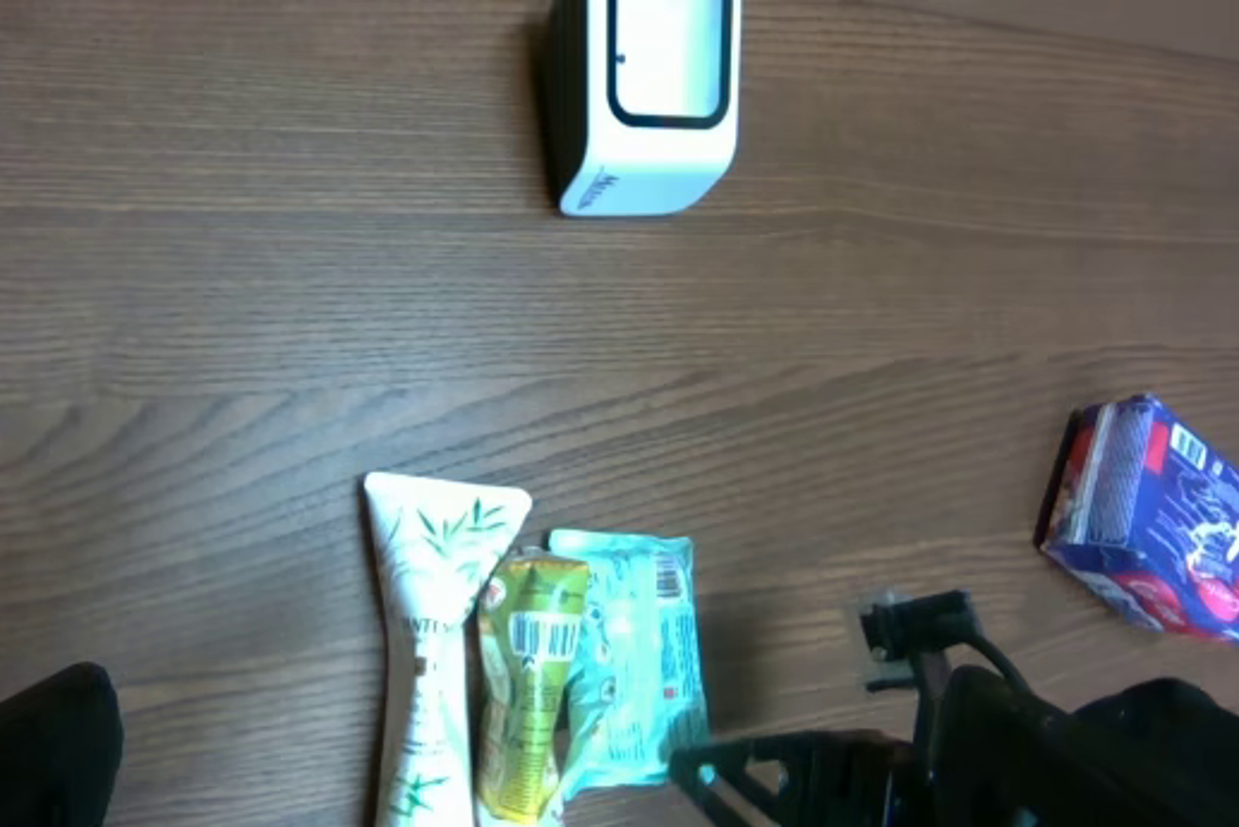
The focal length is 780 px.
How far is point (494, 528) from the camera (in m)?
0.378
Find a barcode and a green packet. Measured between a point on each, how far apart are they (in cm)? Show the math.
Barcode: pixel (545, 634), depth ≈ 34.3 cm
Green packet: pixel (636, 684), depth ≈ 37.2 cm
Offset across the image ≈ 5.5 cm
Depth offset = 37.2 - 34.3 = 2.9 cm
Distance = sqrt(offset across the image^2 + depth offset^2) = sqrt(5.5^2 + 2.9^2) = 6.2 cm
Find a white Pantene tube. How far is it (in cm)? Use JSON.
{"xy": [444, 523], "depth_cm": 36.5}
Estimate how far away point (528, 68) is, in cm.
44.3
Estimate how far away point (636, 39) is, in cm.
37.8
